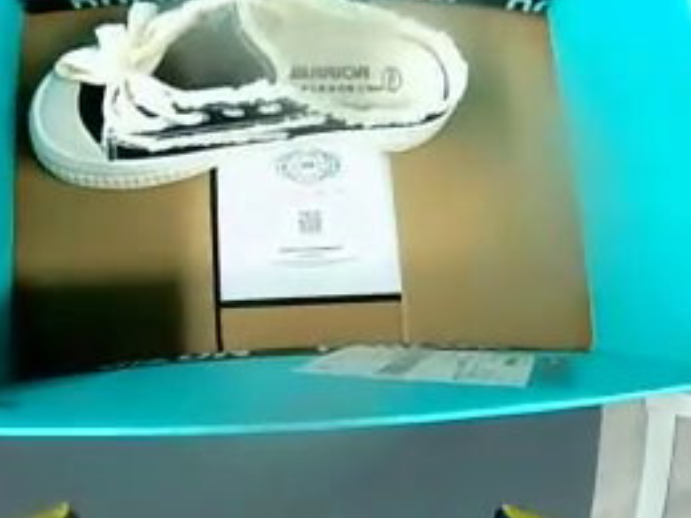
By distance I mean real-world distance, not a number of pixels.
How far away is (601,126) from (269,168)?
218 mm

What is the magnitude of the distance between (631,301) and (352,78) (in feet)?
0.717

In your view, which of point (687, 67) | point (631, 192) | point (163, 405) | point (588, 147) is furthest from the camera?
point (588, 147)

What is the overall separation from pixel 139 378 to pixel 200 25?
19.3cm

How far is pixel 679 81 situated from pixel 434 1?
0.601ft

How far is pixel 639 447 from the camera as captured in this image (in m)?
1.155

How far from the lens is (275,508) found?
0.333 meters

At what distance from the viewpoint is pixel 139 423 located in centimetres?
18.5

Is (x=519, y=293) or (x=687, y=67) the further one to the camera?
(x=519, y=293)

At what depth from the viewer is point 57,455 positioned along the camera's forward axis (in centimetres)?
32.0

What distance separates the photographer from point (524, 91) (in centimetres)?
37.3

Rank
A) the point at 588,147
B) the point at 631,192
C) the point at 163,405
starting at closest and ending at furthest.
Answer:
the point at 163,405 < the point at 631,192 < the point at 588,147

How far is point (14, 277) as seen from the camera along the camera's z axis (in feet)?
1.065

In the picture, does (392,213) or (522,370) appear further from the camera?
(392,213)

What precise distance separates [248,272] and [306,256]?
38mm

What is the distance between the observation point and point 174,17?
0.265m

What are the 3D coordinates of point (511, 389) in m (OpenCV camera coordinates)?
(0.068, 0.051, 0.216)

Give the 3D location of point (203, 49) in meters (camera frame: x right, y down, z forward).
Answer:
(-0.082, -0.127, 0.311)

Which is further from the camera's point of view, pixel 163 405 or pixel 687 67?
pixel 687 67

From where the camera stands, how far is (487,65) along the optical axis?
37.2cm

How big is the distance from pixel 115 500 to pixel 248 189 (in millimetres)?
223

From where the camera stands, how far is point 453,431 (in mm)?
351

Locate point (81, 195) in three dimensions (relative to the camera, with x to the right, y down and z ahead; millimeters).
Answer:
(-171, -45, 336)
